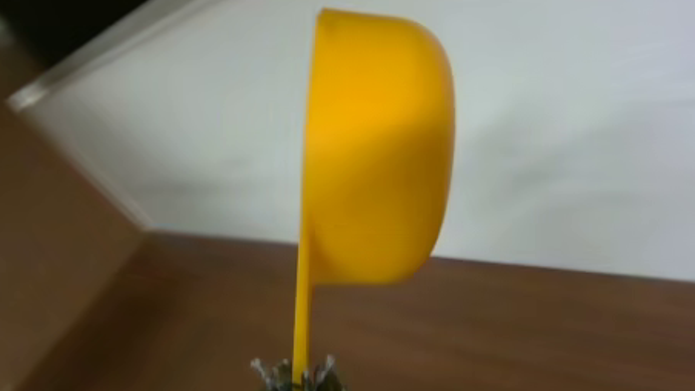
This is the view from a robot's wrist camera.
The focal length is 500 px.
estimated depth of the point at 440,70 ... 12.2 cm
the point at 266,122 camera distance ... 56.9 cm
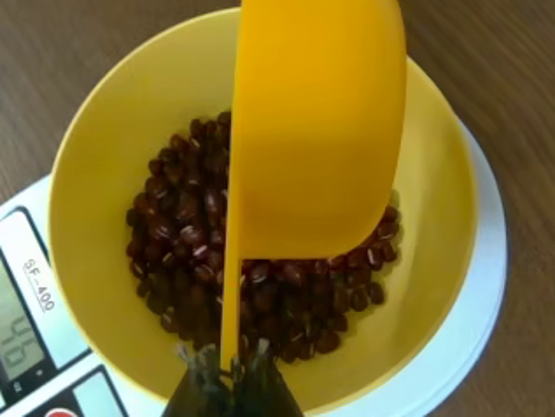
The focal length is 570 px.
estimated depth of the point at 277,184 ... 11.4 cm
the point at 156,135 camera distance ... 19.8 cm
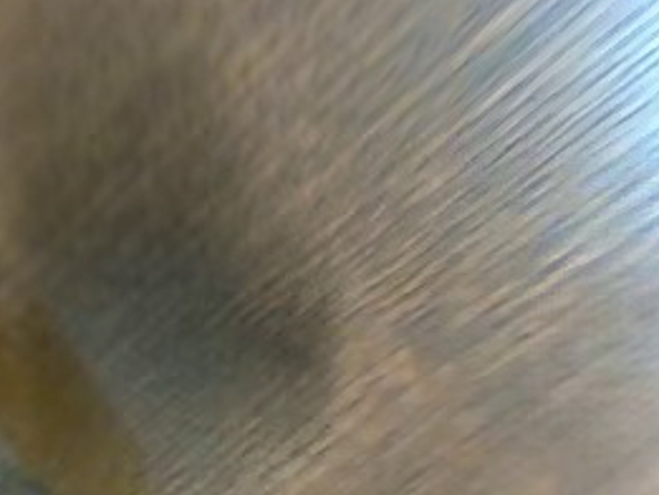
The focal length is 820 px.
estimated depth of the point at 276,218 ... 12.2 cm
the point at 468,435 camera distance ... 14.0 cm
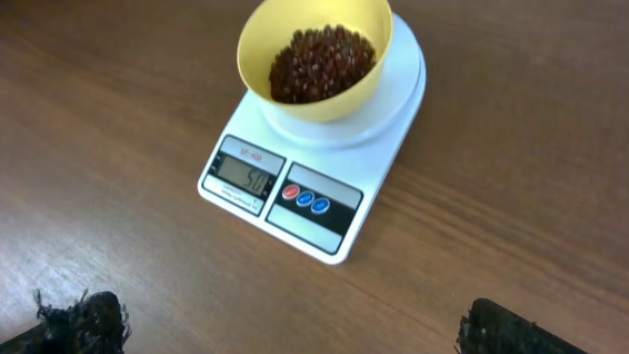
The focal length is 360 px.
estimated depth of the point at 357,154 ... 29.5 cm
the point at 27,8 camera distance ... 52.8 cm
